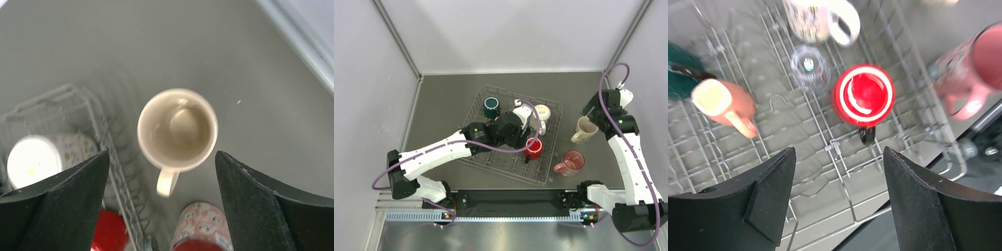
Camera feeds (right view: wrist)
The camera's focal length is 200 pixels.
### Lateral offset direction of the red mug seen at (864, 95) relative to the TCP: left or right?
Right.

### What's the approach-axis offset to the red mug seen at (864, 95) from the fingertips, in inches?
4.9 inches.

